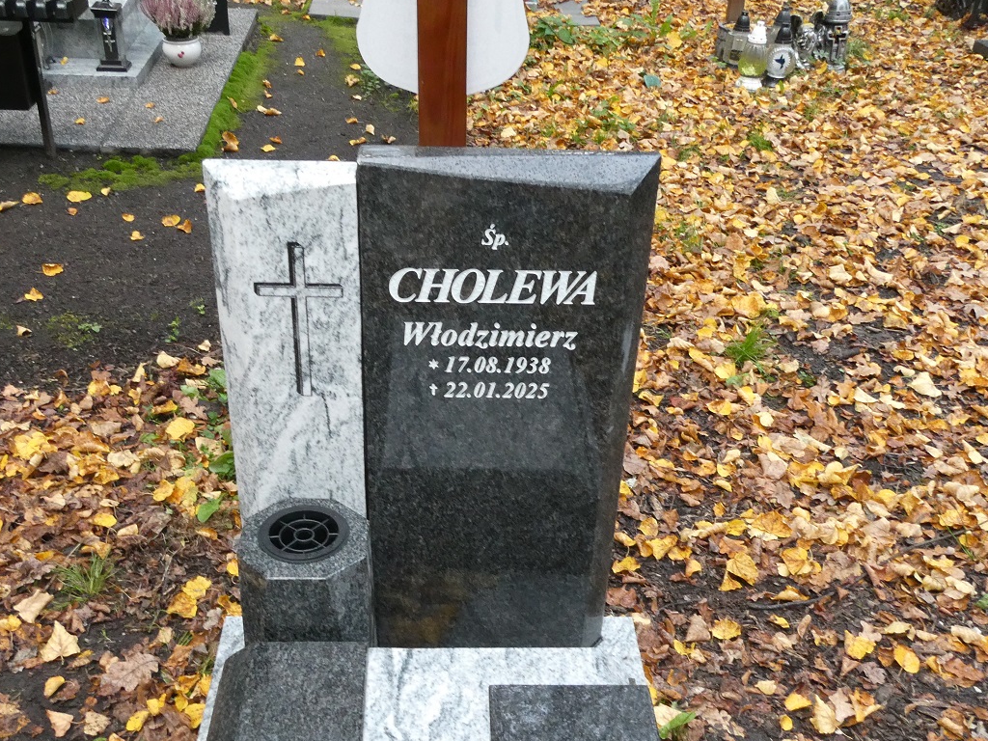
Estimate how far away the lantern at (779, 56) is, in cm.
420.0
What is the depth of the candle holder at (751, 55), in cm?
412.8
